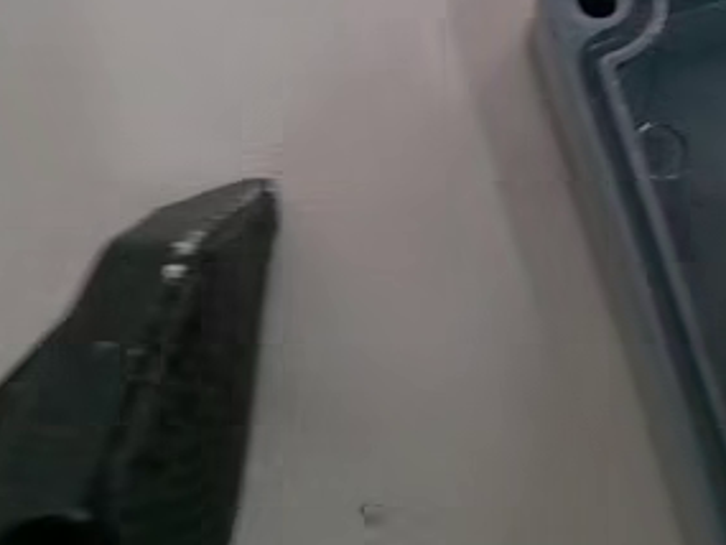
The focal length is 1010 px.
camera to the surface at (612,44) distance pls
Measure in m. Reply in plain English.
It's about 0.088 m away.
distance camera the surface at (605,113)
Measure in m. Reply in plain English.
Roughly 0.087 m from the viewpoint.
Is the surface at (3,411) in excess of 0.11 m from the lens? Write 1 for yes and 0 for no.
0
I'd like to know how much farther the surface at (360,263) is than the surface at (92,403) from where the camera is. Measure in m. Reply in plain English.
I'd say 0.039 m.
Depth estimate for the surface at (202,164), please. Measure in m. Reply in plain English.
0.105 m or so.
How far off is the surface at (202,164) from the surface at (3,411), in m? Reply in plain English.
0.045 m or so.
Say the depth of the surface at (551,497). Measure in m. Reply in plain English.
That's 0.098 m.
